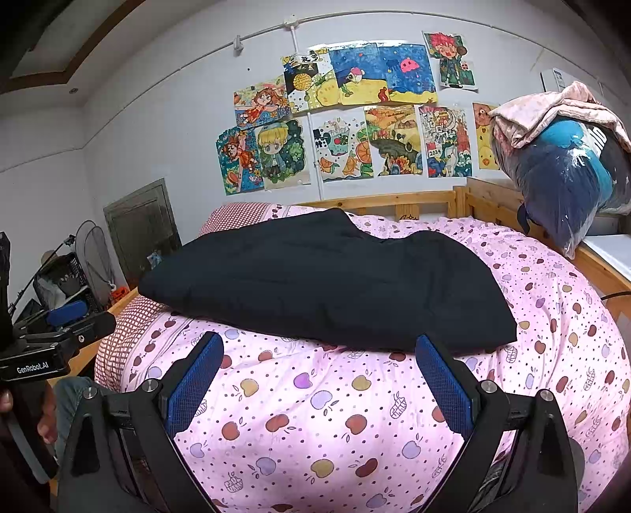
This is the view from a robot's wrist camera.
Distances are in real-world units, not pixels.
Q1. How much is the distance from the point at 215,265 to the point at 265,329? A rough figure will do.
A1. 0.11 m

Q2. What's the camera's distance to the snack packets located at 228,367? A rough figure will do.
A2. not in the image

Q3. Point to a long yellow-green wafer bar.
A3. no long yellow-green wafer bar in this image

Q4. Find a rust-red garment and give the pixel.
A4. rust-red garment not found

